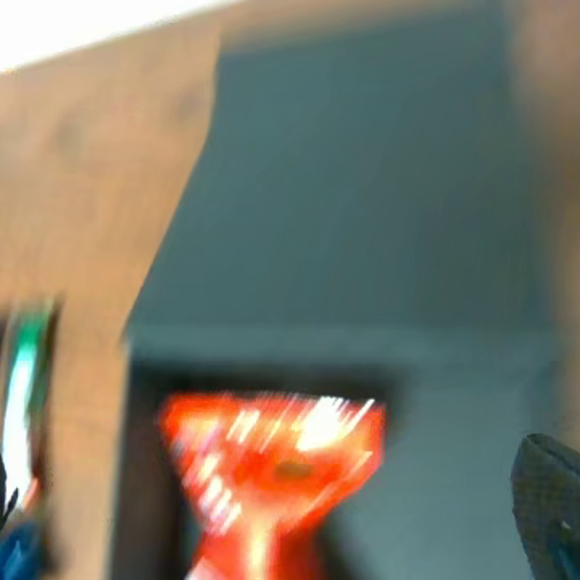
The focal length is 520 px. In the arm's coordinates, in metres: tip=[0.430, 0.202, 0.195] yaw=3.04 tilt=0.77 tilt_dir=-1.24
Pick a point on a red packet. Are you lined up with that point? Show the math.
Red packet: at (276, 451)
Going straight down, the gripper lands at: (398, 442)
Offset right in the picture ≈ -0.053 m
Offset up in the picture ≈ -0.004 m
Picture right, in the arm's axes = (cos(yaw), sin(yaw)) = (cos(3.04), sin(3.04)) = (-0.995, 0.101)
Picture up, in the arm's axes = (-sin(yaw), cos(yaw)) = (-0.101, -0.995)
Move = offset right * picture right + offset up * picture up = -0.053 * (-0.995, 0.101) + (-0.004) * (-0.101, -0.995) = (0.053, -0.001) m
Target = tip + move = (0.430, 0.202) + (0.053, -0.001) = (0.483, 0.201) m
Distance to move = sqrt(0.053^2 + (-0.001)^2) = 0.053 m
Lined up (within 0.02 m)? 0.053 >= 0.02, so no
